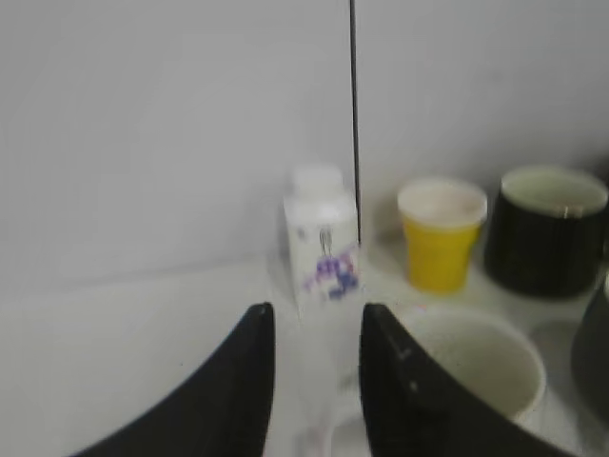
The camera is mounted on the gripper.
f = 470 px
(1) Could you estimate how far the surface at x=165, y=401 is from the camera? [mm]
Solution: Roughly 76 millimeters.
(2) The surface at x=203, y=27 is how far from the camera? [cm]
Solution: Roughly 36.7 centimeters.
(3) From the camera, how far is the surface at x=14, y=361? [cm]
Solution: Roughly 37.2 centimeters.
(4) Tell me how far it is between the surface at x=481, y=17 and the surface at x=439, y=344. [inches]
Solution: Roughly 11.3 inches.
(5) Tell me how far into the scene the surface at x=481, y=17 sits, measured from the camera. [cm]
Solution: Roughly 40.1 centimeters.
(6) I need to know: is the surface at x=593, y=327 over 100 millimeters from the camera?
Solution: Yes.
